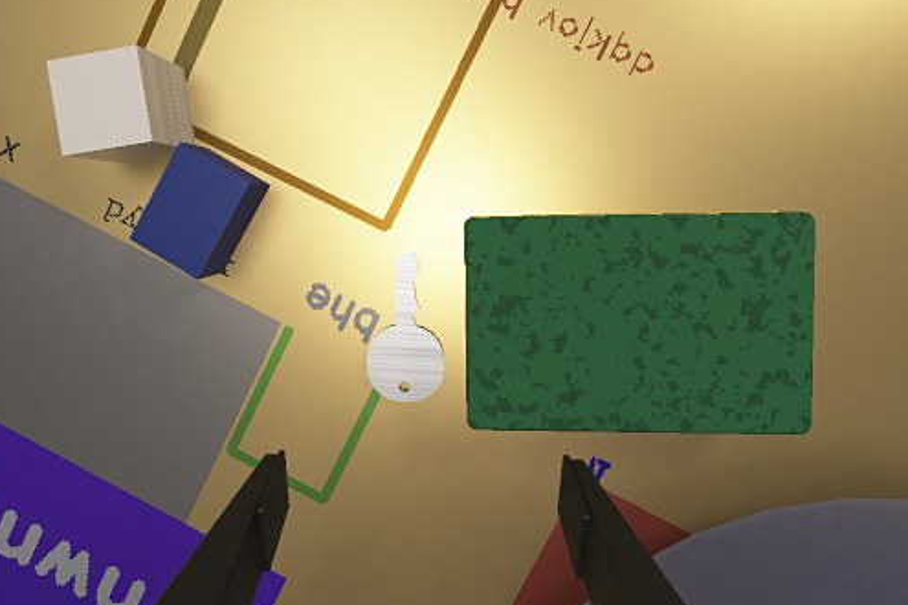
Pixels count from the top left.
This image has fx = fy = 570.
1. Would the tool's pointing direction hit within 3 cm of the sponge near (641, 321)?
no
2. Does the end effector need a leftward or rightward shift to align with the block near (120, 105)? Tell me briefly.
Left, judging by the image.
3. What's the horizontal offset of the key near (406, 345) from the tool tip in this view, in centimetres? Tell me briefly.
That's 0.6 cm to the left.
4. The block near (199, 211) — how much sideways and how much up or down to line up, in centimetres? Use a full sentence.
The move is 7.5 cm to the left and 4.4 cm up.
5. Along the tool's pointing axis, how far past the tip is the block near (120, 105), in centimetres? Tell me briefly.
7.2 cm in the pointing direction.
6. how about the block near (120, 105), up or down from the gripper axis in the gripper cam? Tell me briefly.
Should be up.
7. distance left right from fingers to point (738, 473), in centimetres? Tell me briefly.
My estimate is 10.9 cm to the right.
